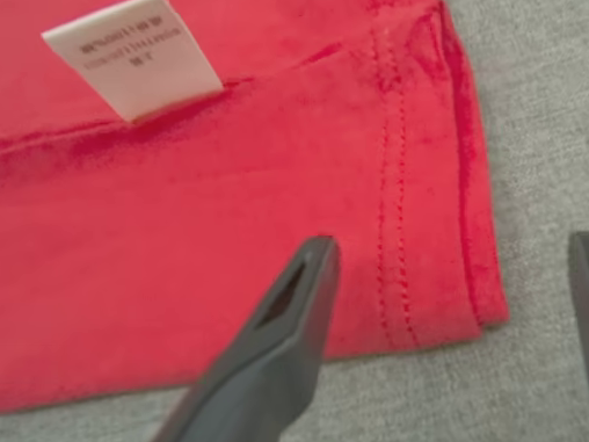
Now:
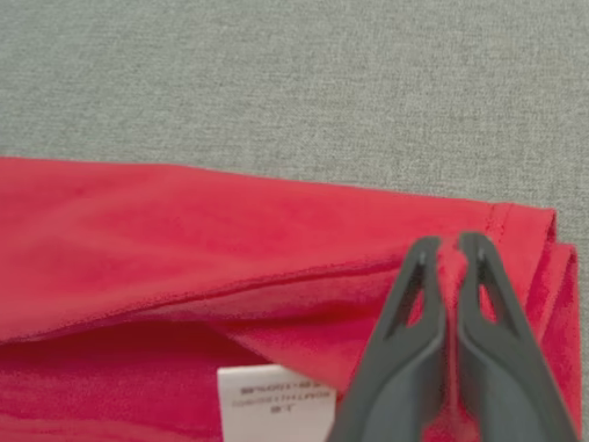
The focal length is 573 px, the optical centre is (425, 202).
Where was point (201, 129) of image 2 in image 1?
hidden
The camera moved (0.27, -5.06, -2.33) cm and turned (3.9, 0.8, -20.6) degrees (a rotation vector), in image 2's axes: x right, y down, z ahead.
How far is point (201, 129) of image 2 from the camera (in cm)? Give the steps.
In image 1: hidden, so can't triangulate
Estimated depth ≈ 21.9 cm
